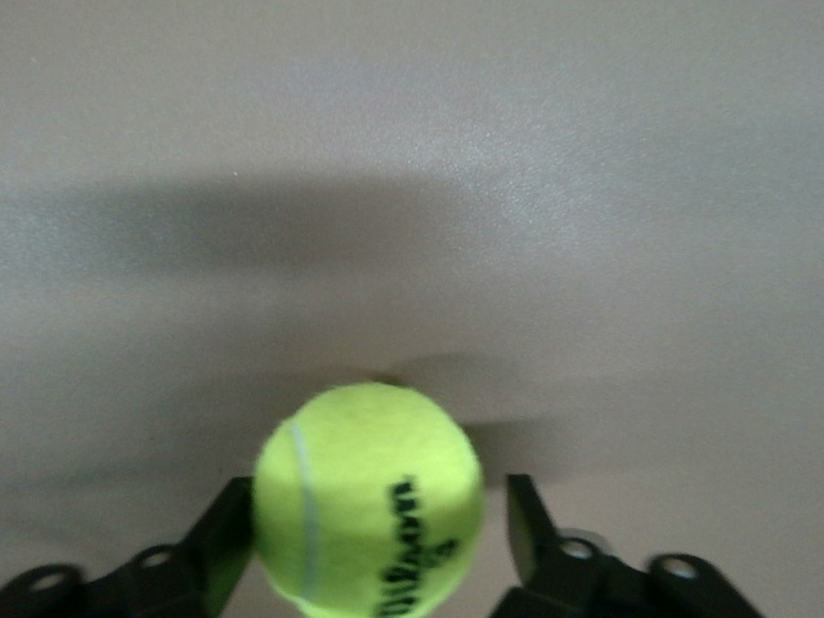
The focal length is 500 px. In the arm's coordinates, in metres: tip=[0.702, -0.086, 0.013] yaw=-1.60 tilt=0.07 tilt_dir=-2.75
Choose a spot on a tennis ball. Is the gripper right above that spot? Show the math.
Tennis ball: pixel (367, 486)
Going straight down, the gripper lands at: (382, 492)
Error right in the image ≈ -0.002 m
Error up in the image ≈ 0.026 m
Image right, in the arm's axes = (cos(yaw), sin(yaw)) = (cos(-1.60), sin(-1.60)) = (-0.029, -1.000)
Image up, in the arm's axes = (-sin(yaw), cos(yaw)) = (1.000, -0.029)
Move = error right × image right + error up × image up = -0.002 × (-0.029, -1.000) + 0.026 × (1.000, -0.029) = (0.026, 0.001) m
Goal = tip + move = (0.702, -0.086) + (0.026, 0.001) = (0.728, -0.085) m
Length of the move = √(0.026² + 0.001²) = 0.026 m
Lined up (within 0.02 m)? 0.026 ≥ 0.02, so no
